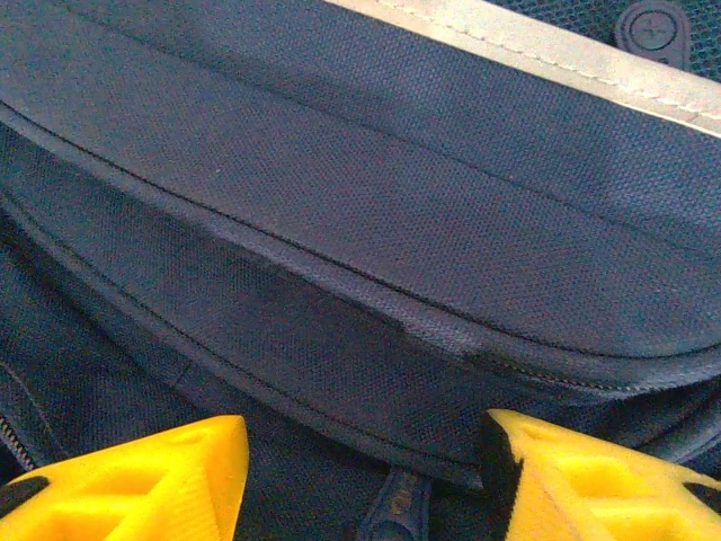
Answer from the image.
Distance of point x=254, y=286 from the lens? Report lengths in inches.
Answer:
approximately 4.5 inches
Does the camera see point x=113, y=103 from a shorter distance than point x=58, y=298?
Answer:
yes
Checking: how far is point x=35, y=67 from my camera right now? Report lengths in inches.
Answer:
approximately 4.4 inches
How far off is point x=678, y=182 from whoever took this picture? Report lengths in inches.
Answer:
approximately 3.3 inches
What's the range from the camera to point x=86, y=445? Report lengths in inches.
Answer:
approximately 4.5 inches
